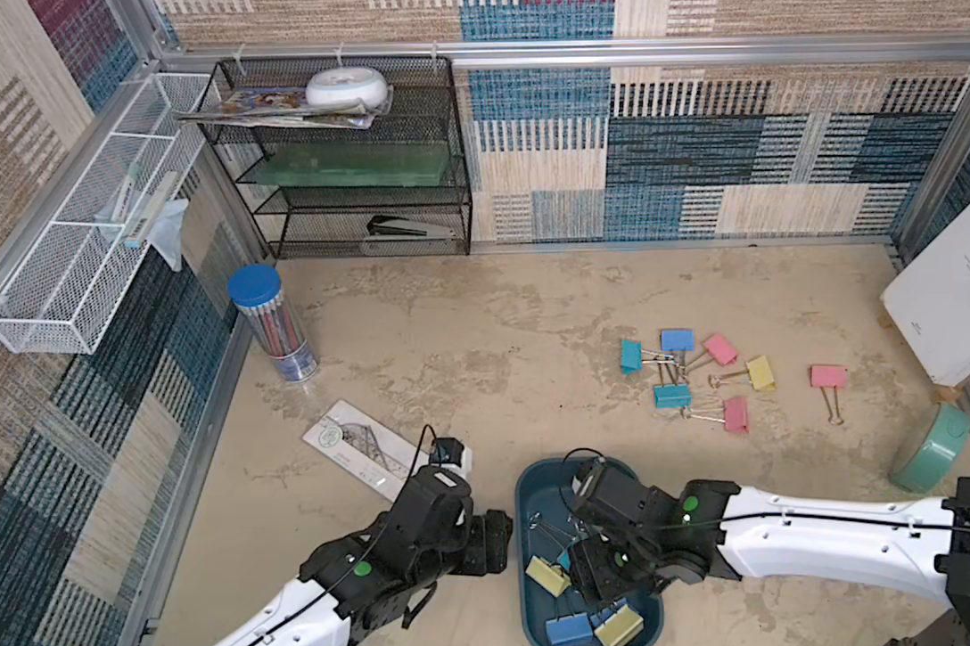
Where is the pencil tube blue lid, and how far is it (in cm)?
(255, 290), 90.7 cm
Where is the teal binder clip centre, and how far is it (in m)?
(663, 397), 1.019 m
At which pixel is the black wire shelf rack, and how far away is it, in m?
(342, 154), 1.085 m
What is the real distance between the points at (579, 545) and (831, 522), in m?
0.316
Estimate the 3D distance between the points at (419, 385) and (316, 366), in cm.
16.6
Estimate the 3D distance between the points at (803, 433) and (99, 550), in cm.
94.2
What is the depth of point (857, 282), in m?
1.179
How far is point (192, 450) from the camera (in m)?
1.036
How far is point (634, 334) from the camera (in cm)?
110.6
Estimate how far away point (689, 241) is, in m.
1.267
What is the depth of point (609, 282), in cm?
118.5
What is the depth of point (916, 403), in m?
1.019
